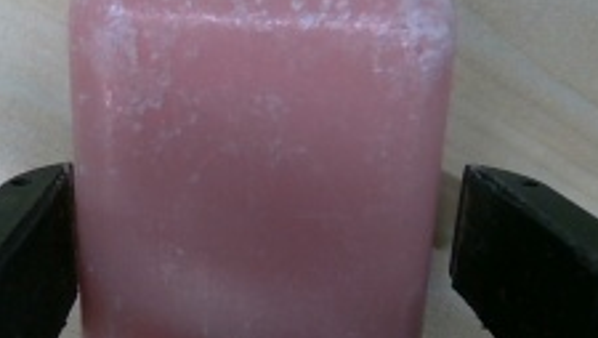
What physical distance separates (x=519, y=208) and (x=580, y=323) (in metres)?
0.02

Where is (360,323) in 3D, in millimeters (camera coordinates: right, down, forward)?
(7, 19, 74)

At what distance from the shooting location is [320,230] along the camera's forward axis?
7.0cm

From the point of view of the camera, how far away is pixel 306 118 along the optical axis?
0.07 meters

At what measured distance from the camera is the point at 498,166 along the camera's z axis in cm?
11.6

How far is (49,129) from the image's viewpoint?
4.08 inches

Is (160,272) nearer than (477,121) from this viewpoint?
Yes

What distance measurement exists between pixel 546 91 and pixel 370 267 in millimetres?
61

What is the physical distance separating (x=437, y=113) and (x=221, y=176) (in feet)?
0.09

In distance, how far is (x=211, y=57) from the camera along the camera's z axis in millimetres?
64

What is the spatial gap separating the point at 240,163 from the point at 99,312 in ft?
0.09

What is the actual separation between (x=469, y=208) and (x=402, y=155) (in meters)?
0.03

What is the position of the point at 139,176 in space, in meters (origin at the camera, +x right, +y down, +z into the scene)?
(-0.019, 0.001, 0.067)

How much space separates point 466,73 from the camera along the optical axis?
11.1 centimetres

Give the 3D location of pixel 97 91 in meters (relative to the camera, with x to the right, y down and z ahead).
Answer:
(-0.023, -0.009, 0.064)

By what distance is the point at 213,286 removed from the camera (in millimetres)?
71

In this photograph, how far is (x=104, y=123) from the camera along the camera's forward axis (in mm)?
65

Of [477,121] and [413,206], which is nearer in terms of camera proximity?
[413,206]

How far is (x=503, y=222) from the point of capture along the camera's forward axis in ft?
0.28

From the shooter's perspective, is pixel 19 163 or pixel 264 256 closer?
pixel 264 256
